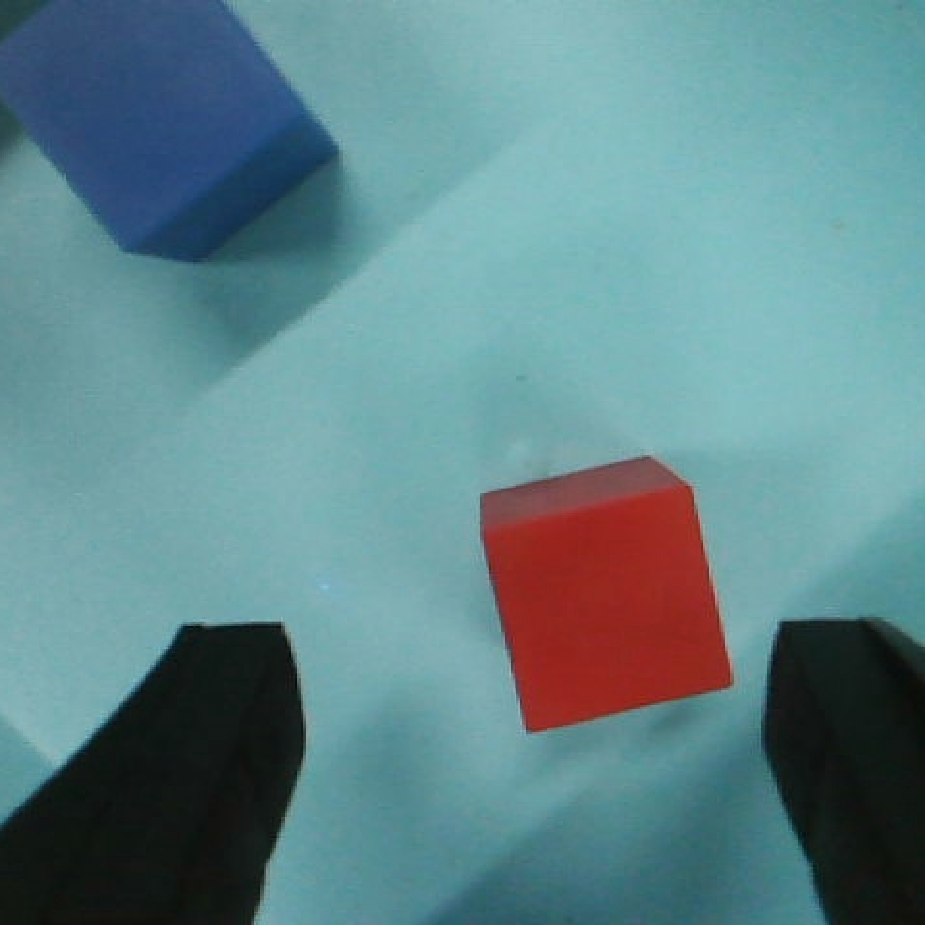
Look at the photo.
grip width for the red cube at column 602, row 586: 3.6 cm.
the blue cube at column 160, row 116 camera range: 14.6 cm.
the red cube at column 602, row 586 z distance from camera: 15.9 cm.
